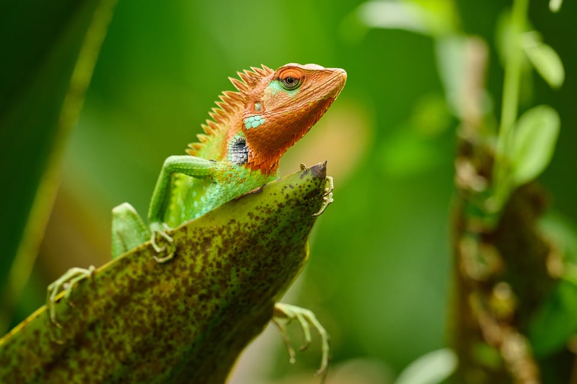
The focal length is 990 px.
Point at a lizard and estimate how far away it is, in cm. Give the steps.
Position in the image: (229, 169)
Edges: (59, 325), (318, 65)
Size in pixels = √((318 - 59)² + (325 - 65)²) = 367 px
Physical size ≈ 8.5 cm
Distance from the camera = focal length · physical size / size in pixels = 990 · 8.5 / 367 = 22.9 cm
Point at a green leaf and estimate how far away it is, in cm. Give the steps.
Position in the image: (534, 143)
Edges: (519, 184), (546, 106)
Size in pixels = √((546 - 519)² + (184 - 106)²) = 83 px
Physical size ≈ 2.5 cm
Distance from the camera = focal length · physical size / size in pixels = 990 · 2.5 / 83 = 29.8 cm
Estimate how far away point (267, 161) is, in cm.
22.1
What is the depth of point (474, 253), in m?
0.310
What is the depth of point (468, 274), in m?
0.306
